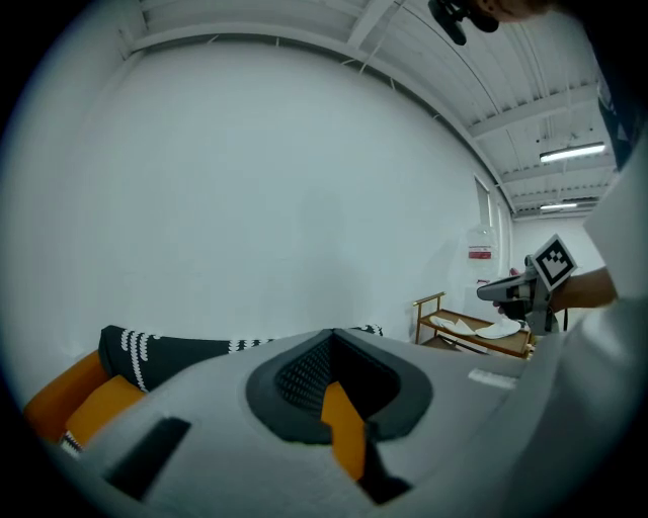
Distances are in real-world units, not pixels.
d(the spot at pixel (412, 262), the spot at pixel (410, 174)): 648 mm.
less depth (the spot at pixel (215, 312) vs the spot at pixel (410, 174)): The spot at pixel (215, 312).
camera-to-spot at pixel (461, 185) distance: 1316 mm.
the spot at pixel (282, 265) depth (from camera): 665 mm.
